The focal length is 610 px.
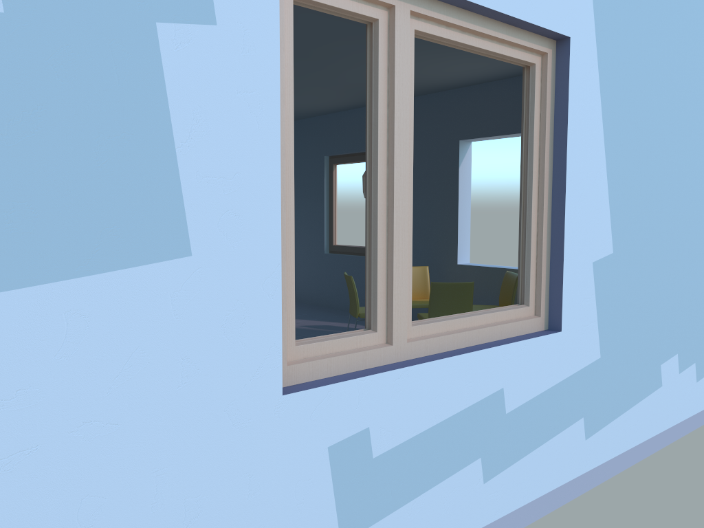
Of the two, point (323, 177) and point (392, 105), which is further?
point (323, 177)

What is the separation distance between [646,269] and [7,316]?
297 centimetres

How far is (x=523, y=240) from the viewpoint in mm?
2685

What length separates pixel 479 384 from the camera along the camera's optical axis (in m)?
2.33

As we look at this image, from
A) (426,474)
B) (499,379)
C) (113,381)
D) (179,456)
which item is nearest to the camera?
(113,381)

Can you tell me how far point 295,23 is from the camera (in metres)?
4.09

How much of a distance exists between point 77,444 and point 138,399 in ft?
0.53

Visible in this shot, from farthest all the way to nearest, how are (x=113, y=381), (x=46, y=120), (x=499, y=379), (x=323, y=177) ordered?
(x=323, y=177)
(x=499, y=379)
(x=113, y=381)
(x=46, y=120)

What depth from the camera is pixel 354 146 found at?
7.44 m

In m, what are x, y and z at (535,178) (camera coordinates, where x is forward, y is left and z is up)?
(2.64, -0.79, 0.37)

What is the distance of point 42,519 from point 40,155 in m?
0.79

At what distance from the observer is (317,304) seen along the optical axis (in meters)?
8.18

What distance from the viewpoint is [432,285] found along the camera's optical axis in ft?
15.7

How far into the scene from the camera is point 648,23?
120 inches

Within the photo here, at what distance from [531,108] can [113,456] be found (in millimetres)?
2100

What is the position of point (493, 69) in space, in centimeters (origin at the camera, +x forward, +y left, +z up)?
(536, -125, 171)

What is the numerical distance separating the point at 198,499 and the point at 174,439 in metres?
0.18

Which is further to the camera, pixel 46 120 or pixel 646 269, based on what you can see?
pixel 646 269

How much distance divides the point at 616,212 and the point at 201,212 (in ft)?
7.14

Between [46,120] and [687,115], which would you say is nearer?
[46,120]

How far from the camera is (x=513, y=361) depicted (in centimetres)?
246

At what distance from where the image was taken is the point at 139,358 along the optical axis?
146cm

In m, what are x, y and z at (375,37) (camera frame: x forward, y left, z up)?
(2.01, -0.08, 0.75)
